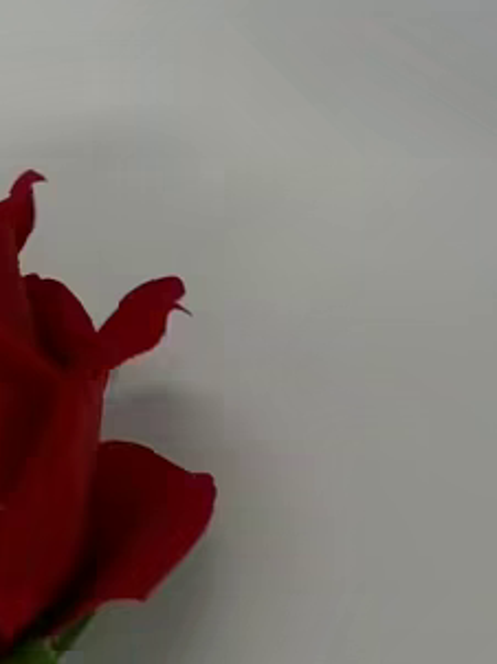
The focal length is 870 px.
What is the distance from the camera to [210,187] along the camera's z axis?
6.69 inches

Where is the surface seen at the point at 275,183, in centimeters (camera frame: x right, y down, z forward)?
(0.5, -2.8, 17.2)

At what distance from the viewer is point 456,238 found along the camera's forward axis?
17.4 centimetres

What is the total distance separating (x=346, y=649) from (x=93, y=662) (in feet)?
0.154

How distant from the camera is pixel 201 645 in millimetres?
153

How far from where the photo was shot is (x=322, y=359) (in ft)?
0.544

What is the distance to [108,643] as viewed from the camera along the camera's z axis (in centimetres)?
15.1

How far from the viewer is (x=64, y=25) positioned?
6.79 inches

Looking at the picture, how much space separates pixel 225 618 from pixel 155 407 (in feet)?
0.136

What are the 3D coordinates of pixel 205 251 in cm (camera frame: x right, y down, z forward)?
(-0.8, -1.5, 16.7)

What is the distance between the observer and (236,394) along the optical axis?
163 mm

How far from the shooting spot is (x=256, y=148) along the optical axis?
0.566ft

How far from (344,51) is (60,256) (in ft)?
0.226

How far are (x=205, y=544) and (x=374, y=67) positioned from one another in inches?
3.89

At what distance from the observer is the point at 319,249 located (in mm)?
170

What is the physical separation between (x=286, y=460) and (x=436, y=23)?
9.2cm

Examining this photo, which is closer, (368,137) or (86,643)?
(86,643)

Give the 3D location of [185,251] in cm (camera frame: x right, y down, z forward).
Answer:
(-1.2, -1.5, 16.7)

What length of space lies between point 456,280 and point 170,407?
0.061 meters
